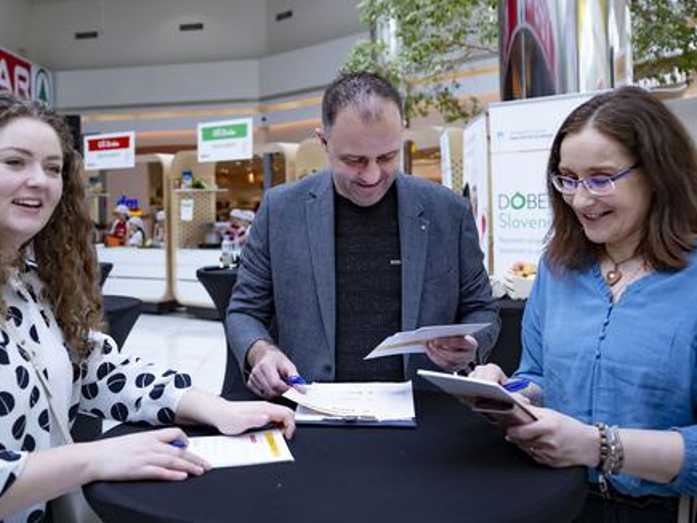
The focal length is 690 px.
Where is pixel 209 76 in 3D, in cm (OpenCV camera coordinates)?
(-334, -443, 1623)

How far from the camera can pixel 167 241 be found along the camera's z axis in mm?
9333

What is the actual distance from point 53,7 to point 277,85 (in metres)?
6.18

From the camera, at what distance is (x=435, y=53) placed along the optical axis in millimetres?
7256

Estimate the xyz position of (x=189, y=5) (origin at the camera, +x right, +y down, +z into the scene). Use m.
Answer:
(-3.86, -6.23, 16.44)

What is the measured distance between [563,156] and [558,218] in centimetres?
17

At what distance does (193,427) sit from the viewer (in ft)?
4.51

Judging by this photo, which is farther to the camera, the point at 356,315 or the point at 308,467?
the point at 356,315

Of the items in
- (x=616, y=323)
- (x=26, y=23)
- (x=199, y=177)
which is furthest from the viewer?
(x=26, y=23)

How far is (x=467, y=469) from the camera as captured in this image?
1.13 meters

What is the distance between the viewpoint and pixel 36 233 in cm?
134

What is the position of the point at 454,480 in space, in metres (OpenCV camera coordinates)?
(0.16, 0.33, 1.08)

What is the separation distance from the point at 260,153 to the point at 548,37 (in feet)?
19.0

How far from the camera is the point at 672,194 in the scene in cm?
134

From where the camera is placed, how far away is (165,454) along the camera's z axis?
1.07 m

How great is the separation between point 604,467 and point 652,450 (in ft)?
0.29

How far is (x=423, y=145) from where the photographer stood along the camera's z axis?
8209 mm

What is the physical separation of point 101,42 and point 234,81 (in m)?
3.63

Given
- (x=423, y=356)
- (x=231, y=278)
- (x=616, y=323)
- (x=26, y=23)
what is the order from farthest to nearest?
(x=26, y=23) → (x=231, y=278) → (x=423, y=356) → (x=616, y=323)

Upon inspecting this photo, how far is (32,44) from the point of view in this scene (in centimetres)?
1652

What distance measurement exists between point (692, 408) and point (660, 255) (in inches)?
10.7

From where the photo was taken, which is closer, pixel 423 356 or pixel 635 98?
pixel 635 98

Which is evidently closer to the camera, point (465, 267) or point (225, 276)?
point (465, 267)
